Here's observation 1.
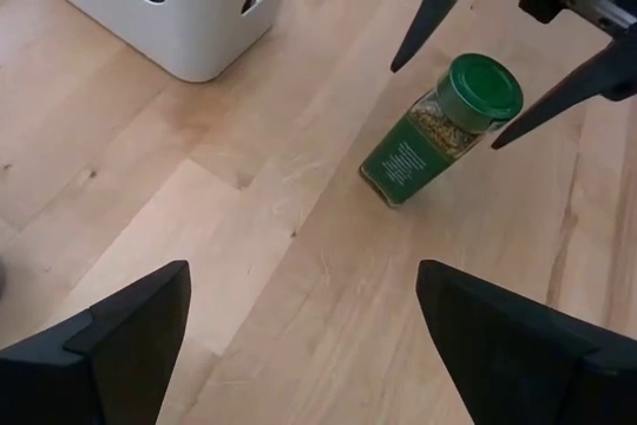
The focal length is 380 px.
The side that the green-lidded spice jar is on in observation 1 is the right.
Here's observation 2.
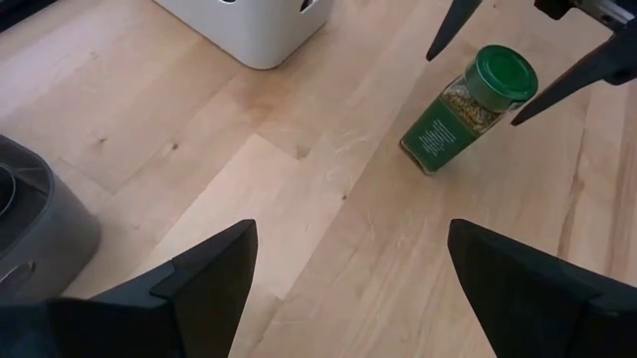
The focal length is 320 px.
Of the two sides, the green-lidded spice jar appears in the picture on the right.
